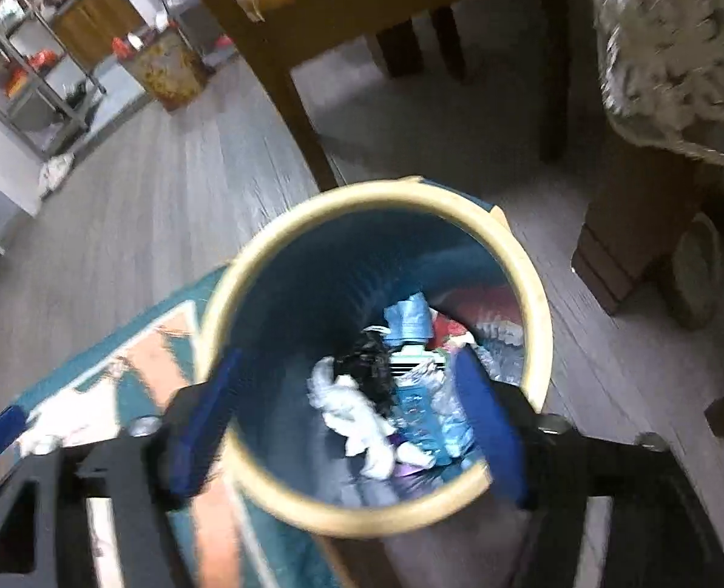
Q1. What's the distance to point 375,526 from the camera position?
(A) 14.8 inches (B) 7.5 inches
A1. (B) 7.5 inches

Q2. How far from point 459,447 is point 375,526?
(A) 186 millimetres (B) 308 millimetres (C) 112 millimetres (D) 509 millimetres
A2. (A) 186 millimetres

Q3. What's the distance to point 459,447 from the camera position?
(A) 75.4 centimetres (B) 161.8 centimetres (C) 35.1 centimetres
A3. (C) 35.1 centimetres

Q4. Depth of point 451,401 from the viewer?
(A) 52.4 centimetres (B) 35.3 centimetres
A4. (B) 35.3 centimetres

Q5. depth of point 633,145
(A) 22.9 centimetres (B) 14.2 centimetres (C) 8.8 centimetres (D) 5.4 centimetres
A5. (A) 22.9 centimetres

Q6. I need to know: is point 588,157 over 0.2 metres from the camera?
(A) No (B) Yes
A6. (B) Yes

